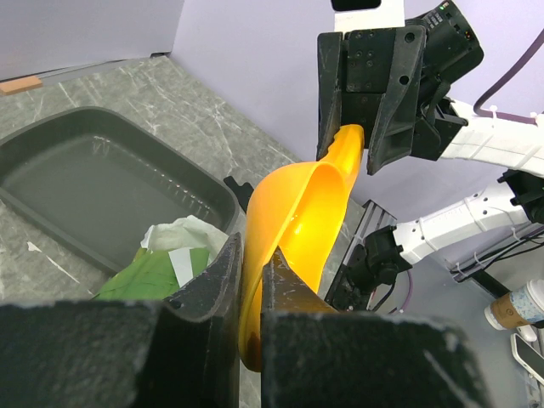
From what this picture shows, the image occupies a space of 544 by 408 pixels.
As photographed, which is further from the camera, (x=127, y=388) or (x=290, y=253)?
(x=290, y=253)

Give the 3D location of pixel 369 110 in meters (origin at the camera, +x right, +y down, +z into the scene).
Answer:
(0.087, -0.084, 0.292)

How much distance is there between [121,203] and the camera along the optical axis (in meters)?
0.58

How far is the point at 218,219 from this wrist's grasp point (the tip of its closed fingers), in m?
0.50

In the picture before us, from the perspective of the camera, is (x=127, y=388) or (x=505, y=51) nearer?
(x=127, y=388)

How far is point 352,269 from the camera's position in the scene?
2.290 ft

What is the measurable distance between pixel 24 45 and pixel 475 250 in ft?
3.63

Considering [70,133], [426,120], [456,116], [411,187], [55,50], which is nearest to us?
[426,120]

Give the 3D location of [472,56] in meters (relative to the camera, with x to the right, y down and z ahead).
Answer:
(0.200, -0.149, 0.326)

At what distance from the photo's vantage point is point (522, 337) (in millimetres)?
829

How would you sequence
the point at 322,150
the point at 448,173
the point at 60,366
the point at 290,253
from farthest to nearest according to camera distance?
the point at 448,173
the point at 322,150
the point at 290,253
the point at 60,366

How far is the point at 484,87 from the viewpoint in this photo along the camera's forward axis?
0.68 meters

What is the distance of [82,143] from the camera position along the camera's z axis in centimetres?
61.2

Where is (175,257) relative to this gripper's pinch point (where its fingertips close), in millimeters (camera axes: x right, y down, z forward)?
(-67, 22, 105)

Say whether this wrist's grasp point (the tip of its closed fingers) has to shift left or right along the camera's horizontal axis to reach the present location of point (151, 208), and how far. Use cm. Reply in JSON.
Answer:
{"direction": "left", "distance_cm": 20.8}

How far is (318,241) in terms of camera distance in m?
0.19

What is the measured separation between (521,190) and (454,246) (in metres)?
0.43

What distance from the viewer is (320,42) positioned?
285mm

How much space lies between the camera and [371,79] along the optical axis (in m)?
0.28

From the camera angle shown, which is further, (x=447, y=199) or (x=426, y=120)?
(x=447, y=199)

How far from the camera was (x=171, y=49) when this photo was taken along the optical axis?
3.138ft

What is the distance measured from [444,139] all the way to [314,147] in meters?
0.54

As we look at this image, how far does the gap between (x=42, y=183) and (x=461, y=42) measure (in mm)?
604

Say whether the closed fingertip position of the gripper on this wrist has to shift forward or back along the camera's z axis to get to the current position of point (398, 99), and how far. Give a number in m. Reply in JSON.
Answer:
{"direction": "forward", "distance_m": 0.102}

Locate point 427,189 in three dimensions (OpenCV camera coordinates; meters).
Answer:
(0.398, -0.041, 0.838)

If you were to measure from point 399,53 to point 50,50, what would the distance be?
2.384ft

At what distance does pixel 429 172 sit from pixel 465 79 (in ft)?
0.74
